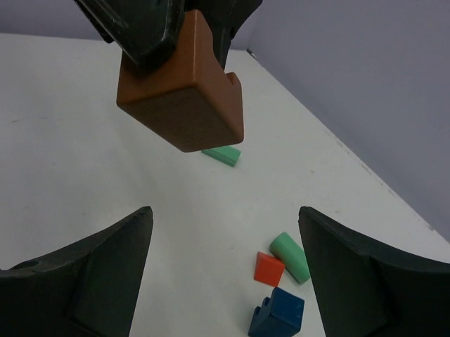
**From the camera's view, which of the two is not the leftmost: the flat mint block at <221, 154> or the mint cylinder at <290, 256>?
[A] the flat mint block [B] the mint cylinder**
[B] the mint cylinder

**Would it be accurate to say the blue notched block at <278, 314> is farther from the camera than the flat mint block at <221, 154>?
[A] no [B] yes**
[A] no

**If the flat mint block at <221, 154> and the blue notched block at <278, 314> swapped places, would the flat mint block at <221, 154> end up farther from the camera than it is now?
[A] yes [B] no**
[B] no

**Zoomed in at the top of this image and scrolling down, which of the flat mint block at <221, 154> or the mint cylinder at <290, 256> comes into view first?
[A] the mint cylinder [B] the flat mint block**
[B] the flat mint block

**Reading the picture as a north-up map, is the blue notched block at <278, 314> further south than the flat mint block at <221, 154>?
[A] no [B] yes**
[B] yes

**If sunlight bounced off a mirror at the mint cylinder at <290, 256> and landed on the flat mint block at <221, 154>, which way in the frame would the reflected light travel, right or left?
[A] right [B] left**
[B] left

